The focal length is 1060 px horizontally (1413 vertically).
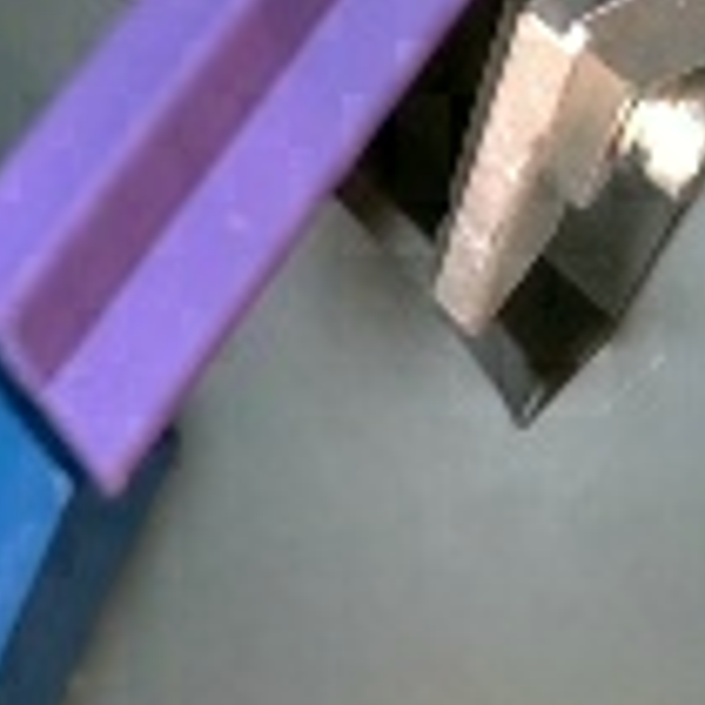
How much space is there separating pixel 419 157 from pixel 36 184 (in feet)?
0.324

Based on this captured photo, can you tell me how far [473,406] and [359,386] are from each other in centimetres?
2.8

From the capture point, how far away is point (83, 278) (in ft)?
0.499

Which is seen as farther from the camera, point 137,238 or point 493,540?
point 493,540

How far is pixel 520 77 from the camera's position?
0.118 metres

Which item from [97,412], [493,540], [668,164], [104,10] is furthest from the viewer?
[104,10]

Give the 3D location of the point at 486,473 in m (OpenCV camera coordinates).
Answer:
(0.030, 0.020, 0.253)

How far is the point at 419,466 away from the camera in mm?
259

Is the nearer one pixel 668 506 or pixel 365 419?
pixel 668 506

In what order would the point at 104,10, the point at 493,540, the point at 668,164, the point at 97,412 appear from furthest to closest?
the point at 104,10 > the point at 493,540 > the point at 668,164 > the point at 97,412

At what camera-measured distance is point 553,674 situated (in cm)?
25.3

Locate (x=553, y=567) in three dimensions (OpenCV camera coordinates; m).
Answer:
(0.043, 0.035, 0.250)

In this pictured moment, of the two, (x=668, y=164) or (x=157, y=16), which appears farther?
(x=668, y=164)

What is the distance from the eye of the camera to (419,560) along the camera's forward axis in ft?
0.858

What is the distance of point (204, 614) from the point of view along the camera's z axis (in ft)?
0.936

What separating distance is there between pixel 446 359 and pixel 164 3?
0.113 meters

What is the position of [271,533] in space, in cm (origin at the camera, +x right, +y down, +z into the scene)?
(-2.1, 3.5, 27.5)

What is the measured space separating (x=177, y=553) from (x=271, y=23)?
150mm

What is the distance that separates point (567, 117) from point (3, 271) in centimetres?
8.0

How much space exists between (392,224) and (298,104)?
32mm

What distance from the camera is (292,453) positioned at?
0.271m

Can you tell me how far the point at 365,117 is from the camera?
16.9cm

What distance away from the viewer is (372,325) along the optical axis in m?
0.260
